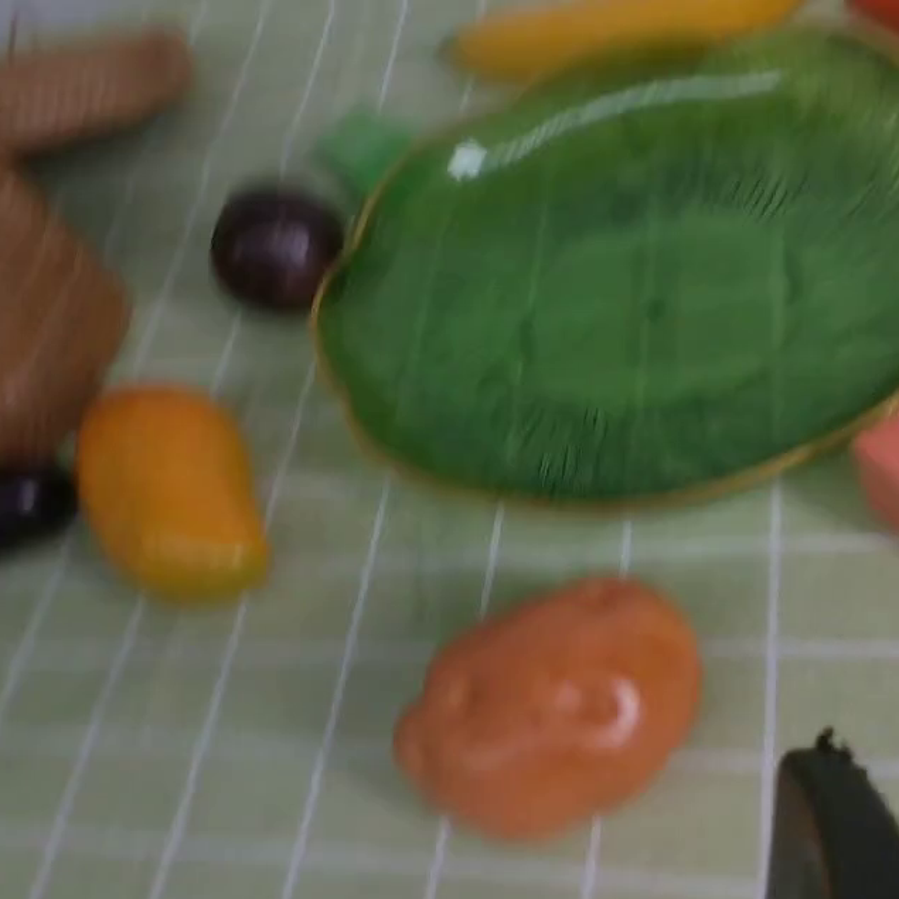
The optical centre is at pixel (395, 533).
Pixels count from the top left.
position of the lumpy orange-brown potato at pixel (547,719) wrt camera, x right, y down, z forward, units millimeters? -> [40, 50, 344]
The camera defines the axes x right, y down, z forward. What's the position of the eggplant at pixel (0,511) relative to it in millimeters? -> [-149, -8, 483]
